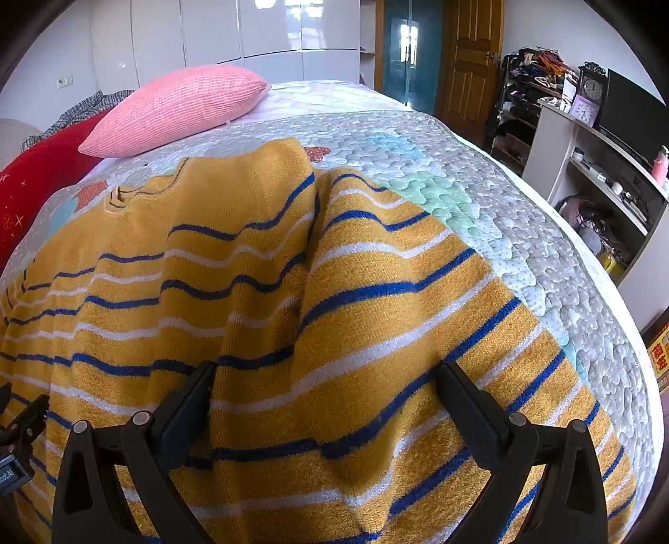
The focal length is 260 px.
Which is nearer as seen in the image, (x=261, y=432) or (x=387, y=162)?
(x=261, y=432)

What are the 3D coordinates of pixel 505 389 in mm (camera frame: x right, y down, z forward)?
(85, 49, 97)

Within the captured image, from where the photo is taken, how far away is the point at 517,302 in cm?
12.0

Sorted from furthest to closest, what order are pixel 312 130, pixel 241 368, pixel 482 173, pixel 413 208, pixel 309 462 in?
pixel 312 130, pixel 482 173, pixel 413 208, pixel 241 368, pixel 309 462

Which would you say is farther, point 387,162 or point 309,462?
point 387,162

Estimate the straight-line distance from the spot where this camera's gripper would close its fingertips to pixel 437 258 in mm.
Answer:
83

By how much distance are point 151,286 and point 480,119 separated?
8.682 feet

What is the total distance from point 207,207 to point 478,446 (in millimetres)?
202

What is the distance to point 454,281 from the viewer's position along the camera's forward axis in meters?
0.13

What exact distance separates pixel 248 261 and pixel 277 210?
0.155ft

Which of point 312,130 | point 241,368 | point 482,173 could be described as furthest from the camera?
point 312,130

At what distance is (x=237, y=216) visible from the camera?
15.8 centimetres

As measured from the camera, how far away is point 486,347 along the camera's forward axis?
0.11 m

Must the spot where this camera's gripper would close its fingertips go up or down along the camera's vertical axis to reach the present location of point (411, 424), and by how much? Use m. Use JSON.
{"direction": "down", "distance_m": 0.019}

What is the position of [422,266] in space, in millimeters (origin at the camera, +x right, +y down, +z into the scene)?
(51, -12, 137)

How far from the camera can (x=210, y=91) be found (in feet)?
1.05

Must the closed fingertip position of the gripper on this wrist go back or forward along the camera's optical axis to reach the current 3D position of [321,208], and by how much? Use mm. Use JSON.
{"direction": "forward", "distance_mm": 32}

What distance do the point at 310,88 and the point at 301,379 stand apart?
0.93 meters

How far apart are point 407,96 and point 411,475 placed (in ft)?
10.91

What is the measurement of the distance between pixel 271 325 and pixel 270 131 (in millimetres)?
345

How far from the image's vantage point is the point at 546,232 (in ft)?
0.57

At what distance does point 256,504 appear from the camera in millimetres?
67

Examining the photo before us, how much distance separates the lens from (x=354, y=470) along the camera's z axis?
6.8 centimetres

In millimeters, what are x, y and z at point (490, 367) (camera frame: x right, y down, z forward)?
(79, 39, 106)

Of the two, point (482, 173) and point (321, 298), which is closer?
point (321, 298)

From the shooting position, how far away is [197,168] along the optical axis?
0.22 meters

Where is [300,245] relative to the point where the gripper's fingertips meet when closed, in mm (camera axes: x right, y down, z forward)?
(-17, -59, 7)
